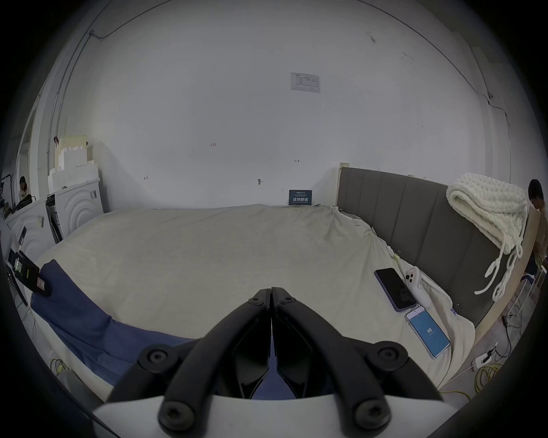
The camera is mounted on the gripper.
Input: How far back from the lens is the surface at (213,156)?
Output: Approximately 42 inches.
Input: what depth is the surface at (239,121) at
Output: Approximately 39 inches.
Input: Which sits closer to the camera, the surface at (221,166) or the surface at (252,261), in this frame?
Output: The surface at (252,261).
